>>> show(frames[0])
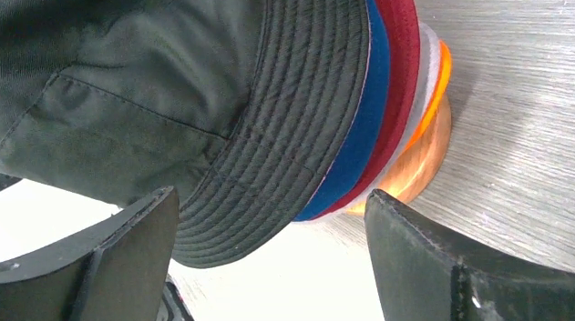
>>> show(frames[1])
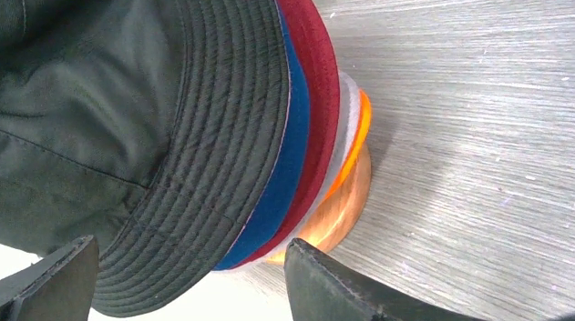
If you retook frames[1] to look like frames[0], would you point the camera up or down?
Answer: down
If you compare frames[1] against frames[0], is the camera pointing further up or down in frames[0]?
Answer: down
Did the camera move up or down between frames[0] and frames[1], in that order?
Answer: up
